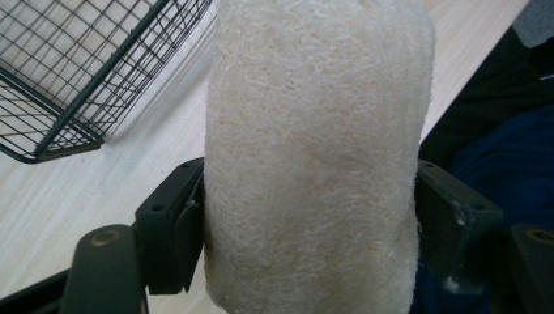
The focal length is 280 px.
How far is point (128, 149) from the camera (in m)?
0.208
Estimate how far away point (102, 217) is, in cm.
21.2
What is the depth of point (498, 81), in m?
0.308
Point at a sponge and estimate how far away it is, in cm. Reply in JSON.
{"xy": [314, 157], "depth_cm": 6.3}
